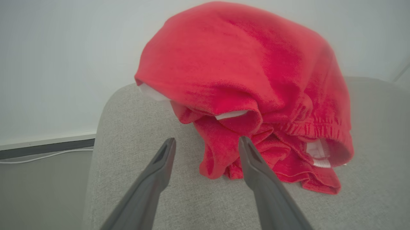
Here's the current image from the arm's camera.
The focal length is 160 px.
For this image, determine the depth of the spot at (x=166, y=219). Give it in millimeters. 140 millimeters
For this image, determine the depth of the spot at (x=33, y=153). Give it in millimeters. 545 millimeters
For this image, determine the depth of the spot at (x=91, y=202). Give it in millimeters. 169 millimeters
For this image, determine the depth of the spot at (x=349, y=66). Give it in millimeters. 583 millimeters
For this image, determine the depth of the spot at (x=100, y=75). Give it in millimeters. 471 millimeters
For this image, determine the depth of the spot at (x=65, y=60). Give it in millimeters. 413 millimeters
